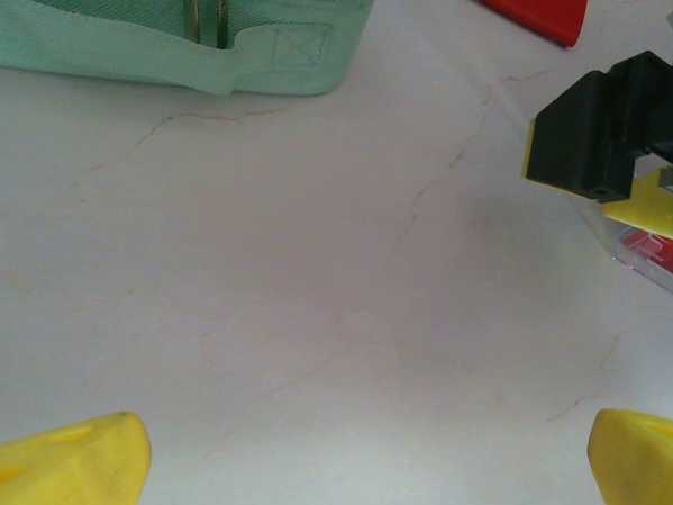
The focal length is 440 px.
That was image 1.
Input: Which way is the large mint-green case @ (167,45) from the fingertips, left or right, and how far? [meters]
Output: Left by 0.095 meters.
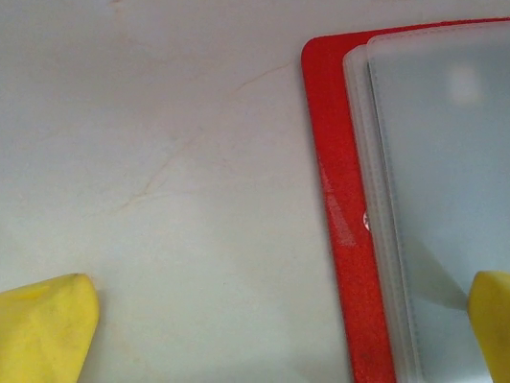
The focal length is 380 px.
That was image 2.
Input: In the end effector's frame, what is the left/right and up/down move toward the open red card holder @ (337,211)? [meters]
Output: Right by 0.016 meters, then up by 0.011 meters.
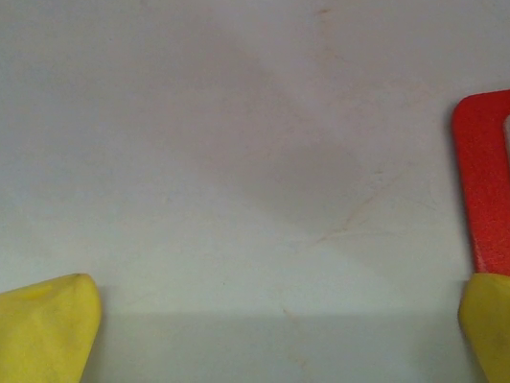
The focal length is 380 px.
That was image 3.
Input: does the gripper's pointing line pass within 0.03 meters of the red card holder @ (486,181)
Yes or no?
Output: No.
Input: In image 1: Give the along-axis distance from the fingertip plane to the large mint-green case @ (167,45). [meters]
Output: 0.165 meters.
